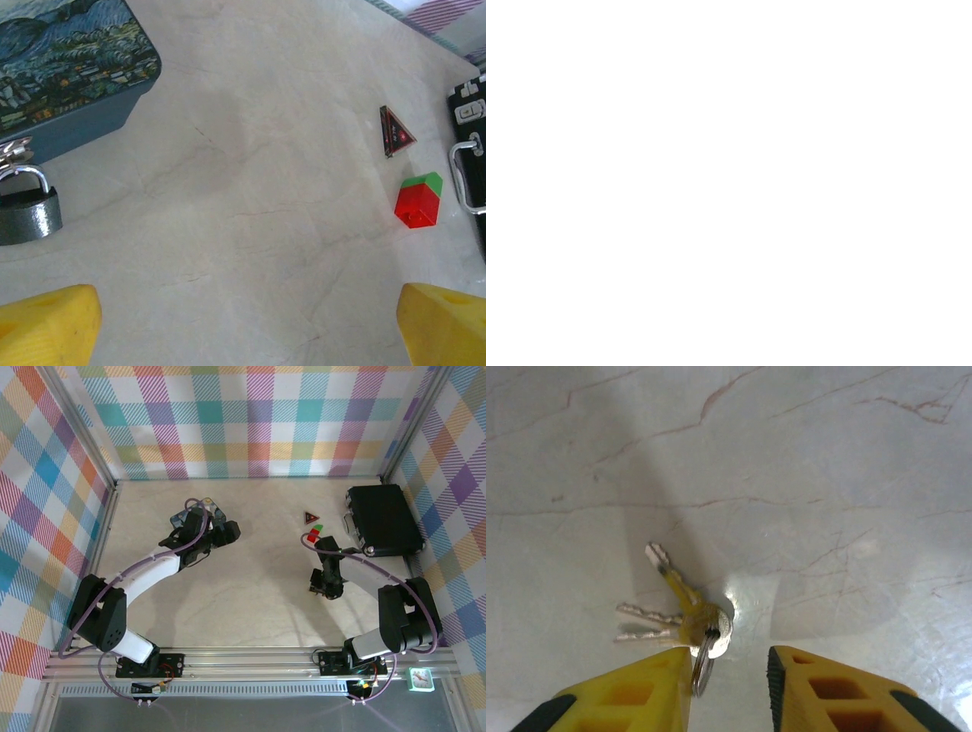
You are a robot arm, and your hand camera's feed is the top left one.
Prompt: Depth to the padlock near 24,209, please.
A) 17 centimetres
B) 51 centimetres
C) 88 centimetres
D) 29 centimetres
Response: A)

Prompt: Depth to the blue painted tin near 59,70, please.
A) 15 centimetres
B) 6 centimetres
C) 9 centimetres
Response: A)

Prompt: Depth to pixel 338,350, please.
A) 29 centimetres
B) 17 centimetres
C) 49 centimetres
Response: A)

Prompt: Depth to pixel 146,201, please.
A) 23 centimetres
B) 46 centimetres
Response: A)

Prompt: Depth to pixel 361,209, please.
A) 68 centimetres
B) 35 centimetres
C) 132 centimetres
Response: B)

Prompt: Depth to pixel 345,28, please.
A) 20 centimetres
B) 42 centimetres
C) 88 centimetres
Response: B)

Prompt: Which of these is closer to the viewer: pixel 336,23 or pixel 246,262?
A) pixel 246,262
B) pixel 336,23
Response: A)

